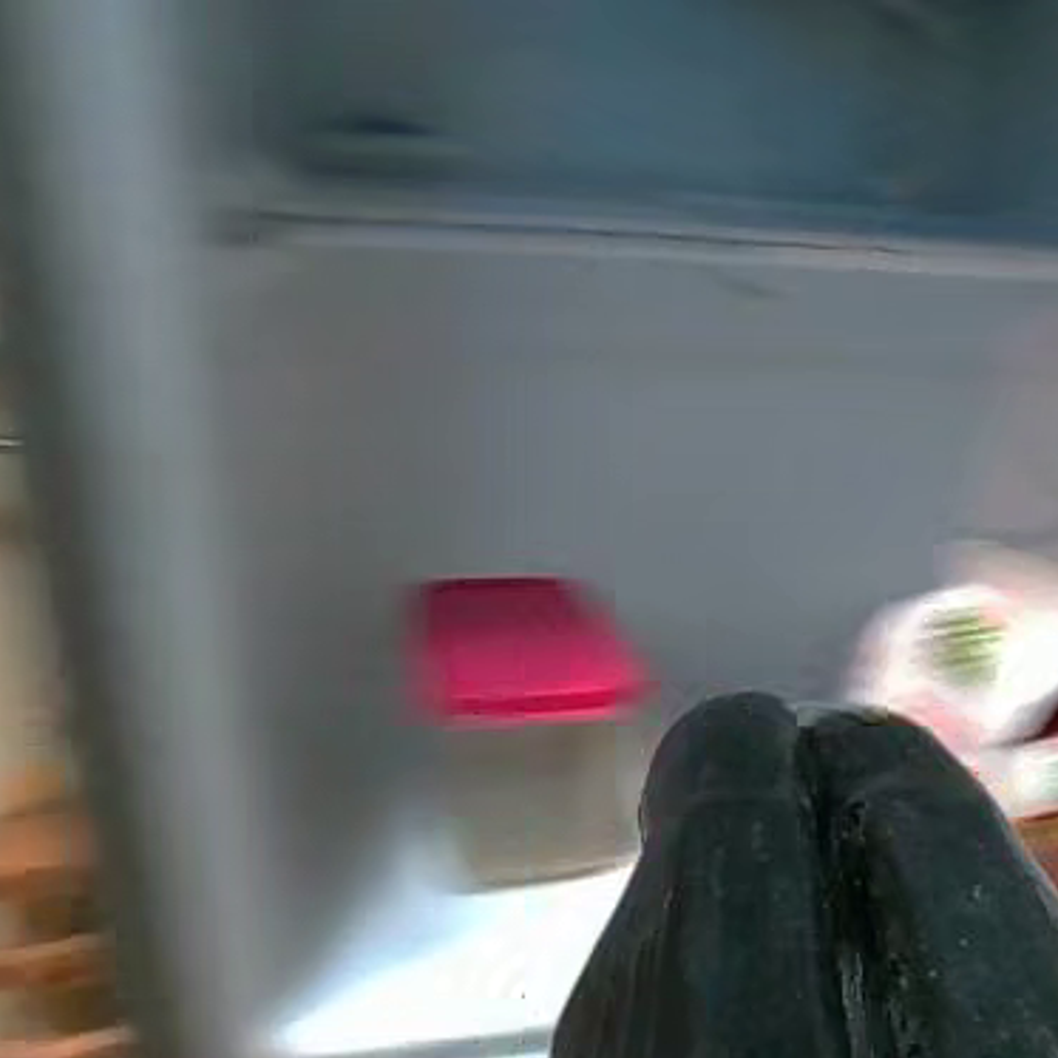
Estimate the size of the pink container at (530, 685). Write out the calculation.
True size ≈ 10.0 cm
Edge pixels: (517, 580), (555, 878)
Apparent size = √((555 - 517)² + (878 - 580)²) = 300 px
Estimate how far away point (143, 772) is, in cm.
24.0
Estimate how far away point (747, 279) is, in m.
0.413
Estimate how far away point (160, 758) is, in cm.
24.0
